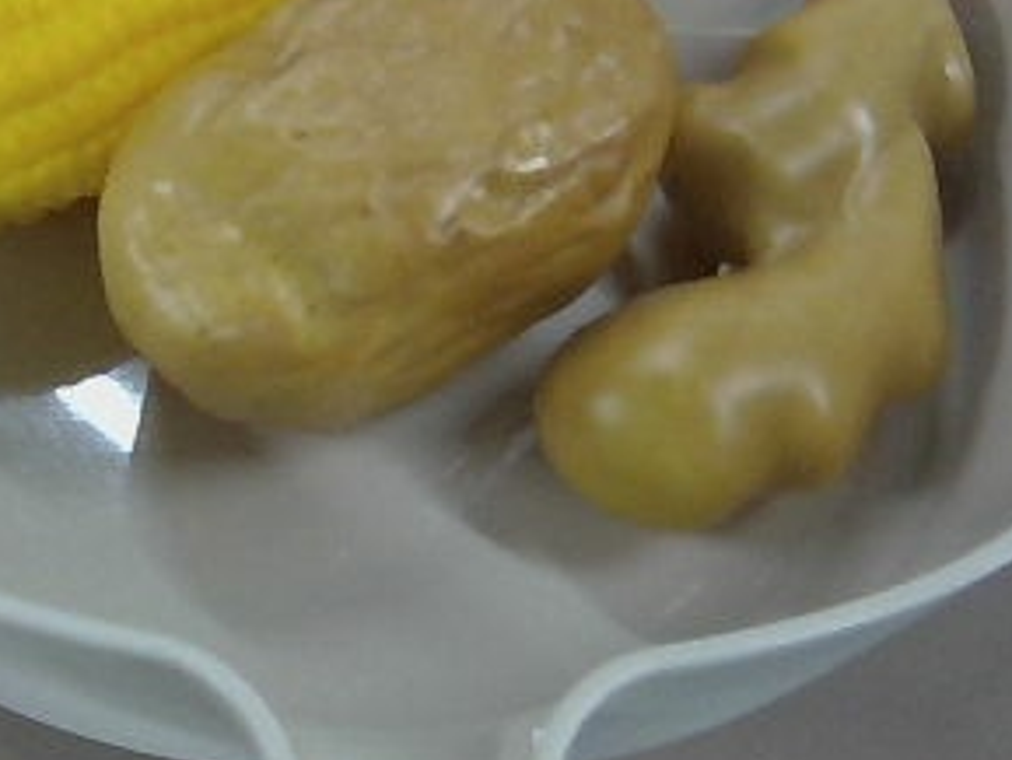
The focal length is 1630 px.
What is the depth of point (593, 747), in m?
0.170
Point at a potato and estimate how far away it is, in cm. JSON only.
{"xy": [414, 162], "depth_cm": 21.5}
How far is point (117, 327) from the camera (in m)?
0.243
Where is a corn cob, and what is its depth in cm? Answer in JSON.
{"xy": [33, 12], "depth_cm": 22.8}
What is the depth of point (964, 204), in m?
0.246
